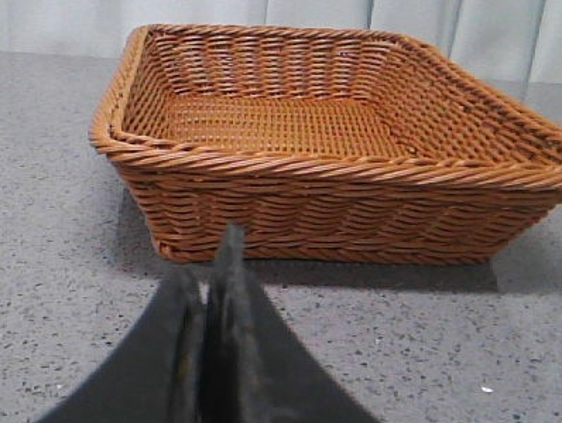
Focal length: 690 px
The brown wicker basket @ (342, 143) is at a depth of 0.501 metres.
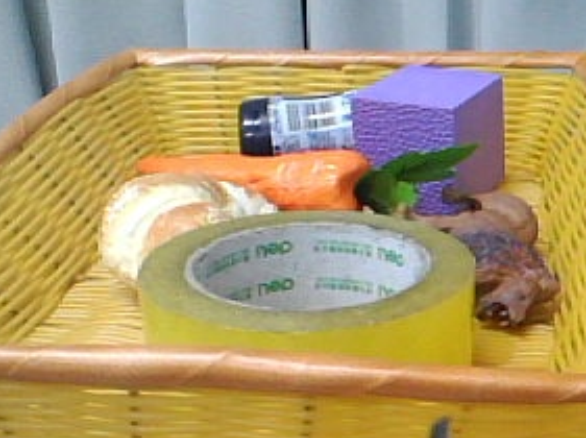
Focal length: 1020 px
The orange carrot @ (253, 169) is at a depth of 0.522 metres.
